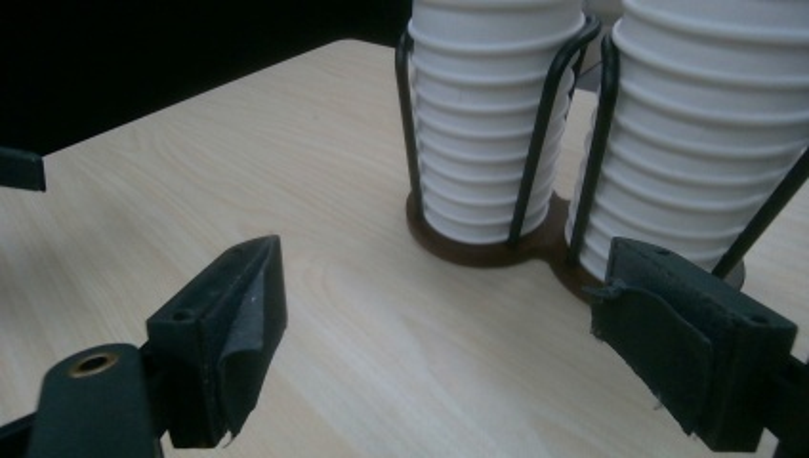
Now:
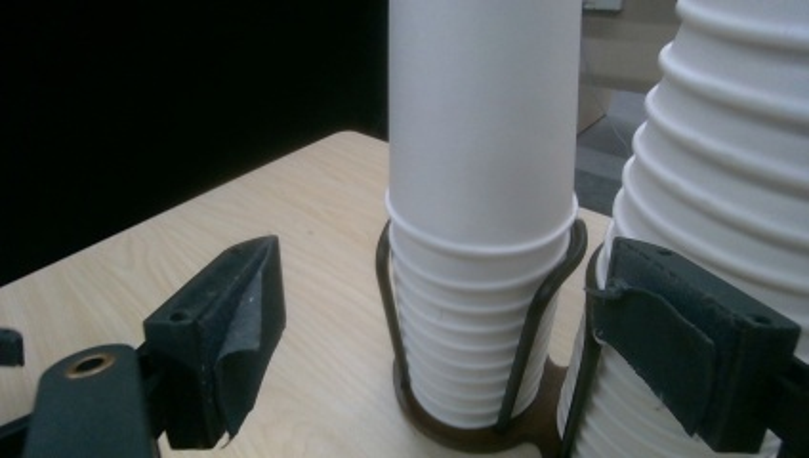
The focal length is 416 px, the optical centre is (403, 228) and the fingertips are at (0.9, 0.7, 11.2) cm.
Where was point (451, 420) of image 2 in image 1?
[464, 237]
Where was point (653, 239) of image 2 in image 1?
out of view
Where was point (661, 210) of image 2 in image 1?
out of view
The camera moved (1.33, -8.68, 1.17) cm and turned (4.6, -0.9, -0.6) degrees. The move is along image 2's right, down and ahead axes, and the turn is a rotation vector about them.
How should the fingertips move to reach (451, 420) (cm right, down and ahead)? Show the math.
Same point in image 1: (464, 237)
Lens distortion: small
Without the rotation = (464, 237) rotated by (-4.6, 0.9, 0.6) degrees = (471, 271)
Parallax in y = 271 - 420 = -149 px
Pixels from centre = 271 - 228 = 43 px
Depth = (focal length · move down - pixels from centre · move ahead) / parallax = (416 · (-8.68) - 43 · 1.17) / (-149) = (-3610.88 - 50.31) / (-149) = -3661.19 / (-149) = 24.6 cm
Right of the camera = (x - centre x) · depth / focal length = (451 - 403) · 24.6 / 416 = 2.8 cm
Down from the camera = (y - centre y) · depth / focal length = (420 - 228) · 24.6 / 416 = 11.4 cm
From the fingertips = (right, down, depth) - fingertips = (2.8, 11.4, 24.6) - (0.9, 0.7, 11.2) = (1.9, 10.7, 13.4) cm
Is that point where the fingertips would close? no
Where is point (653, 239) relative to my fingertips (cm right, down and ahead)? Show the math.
Same point in image 1: out of view, so can't triangulate
Depth by eye ≈ 13.4 cm
Right of the camera = (x - centre x) · depth / focal length = (653 - 403) · 13.4 / 416 = 8.1 cm
Down from the camera = (y - centre y) · depth / focal length = (239 - 228) · 13.4 / 416 = 0.4 cm
From the fingertips = (right, down, depth) - fingertips = (8.1, 0.4, 13.4) - (0.9, 0.7, 11.2) = (7.2, -0.3, 2.2) cm
Is that point where the fingertips would close? no
